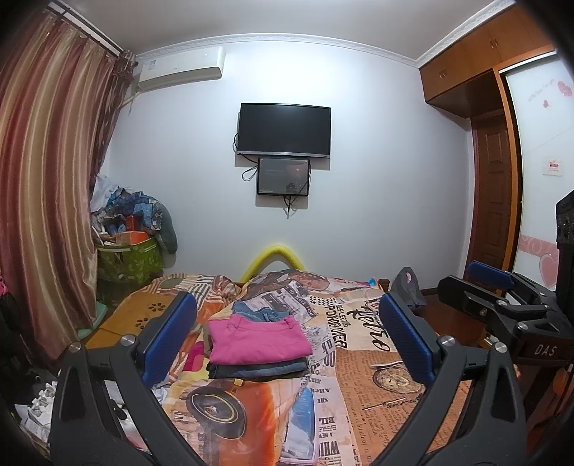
Compute the norm of the vector from the newspaper-print cover seen at (359, 358) to the TV seen at (283, 131). (in centimetres) A rough figure will do. Say it as you would aloud. -> one hundred fifty-three centimetres
Find the distance between point (145, 102) and the crumpled blue denim garment seen at (260, 312). (in centimetres) A rough figure will do. Say it as you would aloud. -> two hundred seven centimetres
What's the z-distance of the crumpled blue denim garment seen at (260, 312) from the camera? (in centimetres) A rough figure will do. Say it as you would aloud. -> sixty-nine centimetres
The TV seen at (283, 131) is how far from the camera? (in centimetres) A rough figure will do. Say it as you would aloud. -> one hundred fifty-four centimetres
